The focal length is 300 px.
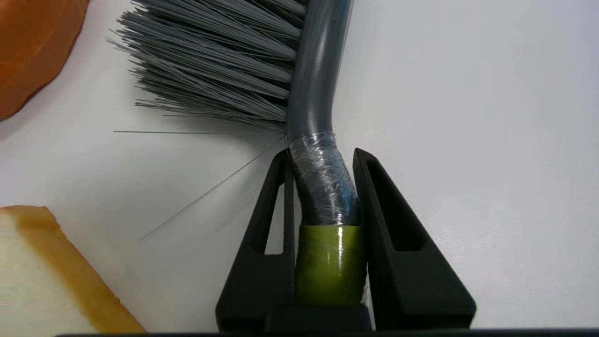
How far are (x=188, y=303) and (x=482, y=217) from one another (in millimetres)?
133

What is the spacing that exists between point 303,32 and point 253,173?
6.5 centimetres

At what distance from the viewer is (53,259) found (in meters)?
0.12

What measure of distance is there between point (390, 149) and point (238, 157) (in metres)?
0.07

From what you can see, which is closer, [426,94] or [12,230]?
[12,230]

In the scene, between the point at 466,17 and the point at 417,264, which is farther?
the point at 466,17

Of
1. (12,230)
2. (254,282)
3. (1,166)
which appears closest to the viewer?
(254,282)

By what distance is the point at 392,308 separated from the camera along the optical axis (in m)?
0.07

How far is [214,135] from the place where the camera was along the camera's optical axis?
0.478ft

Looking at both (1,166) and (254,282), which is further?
(1,166)

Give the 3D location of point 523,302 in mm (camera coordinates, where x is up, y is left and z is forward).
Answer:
(-54, -91, 124)

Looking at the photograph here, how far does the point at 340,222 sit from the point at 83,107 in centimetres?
14.4

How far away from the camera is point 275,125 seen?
0.394ft

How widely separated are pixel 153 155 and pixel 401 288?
4.98 inches

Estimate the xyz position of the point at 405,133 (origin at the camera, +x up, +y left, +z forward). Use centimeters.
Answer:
(1.9, -4.8, 14.3)

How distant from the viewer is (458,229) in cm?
13.2

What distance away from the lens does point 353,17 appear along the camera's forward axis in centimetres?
15.9

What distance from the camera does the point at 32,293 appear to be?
109 mm

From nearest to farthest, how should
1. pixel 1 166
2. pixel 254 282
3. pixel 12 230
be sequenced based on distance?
pixel 254 282 → pixel 12 230 → pixel 1 166

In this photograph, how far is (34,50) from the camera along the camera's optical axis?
0.438 feet

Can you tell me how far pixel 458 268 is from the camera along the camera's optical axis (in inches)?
5.05

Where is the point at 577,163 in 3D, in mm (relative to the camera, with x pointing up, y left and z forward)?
(4, -126, 138)

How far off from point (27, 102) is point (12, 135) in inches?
0.71
